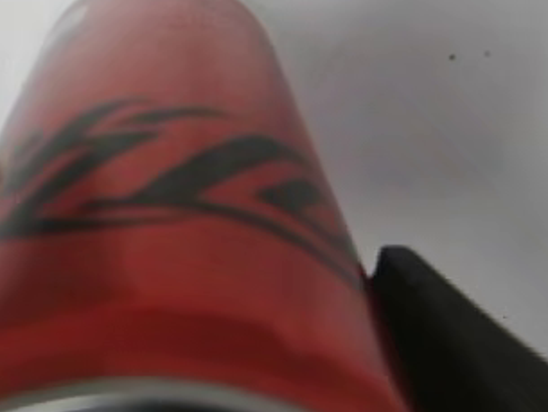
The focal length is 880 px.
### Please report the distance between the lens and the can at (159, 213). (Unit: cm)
8.9 cm

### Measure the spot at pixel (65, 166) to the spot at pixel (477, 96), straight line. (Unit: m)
0.128 m

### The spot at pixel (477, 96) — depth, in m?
0.206 m

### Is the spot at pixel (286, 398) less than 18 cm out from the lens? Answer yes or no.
yes

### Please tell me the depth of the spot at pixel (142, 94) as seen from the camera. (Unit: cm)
12.0 cm

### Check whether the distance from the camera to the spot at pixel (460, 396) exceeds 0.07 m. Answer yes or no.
yes

